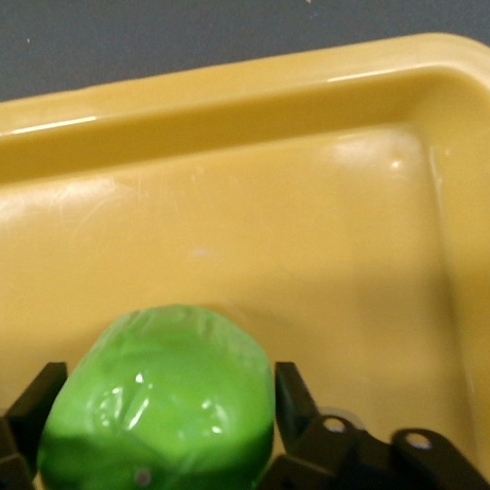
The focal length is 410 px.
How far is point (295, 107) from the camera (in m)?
0.156
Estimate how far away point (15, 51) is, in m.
0.179
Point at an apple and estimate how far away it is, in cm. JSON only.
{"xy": [160, 401], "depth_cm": 10.8}
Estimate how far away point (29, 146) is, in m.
0.153
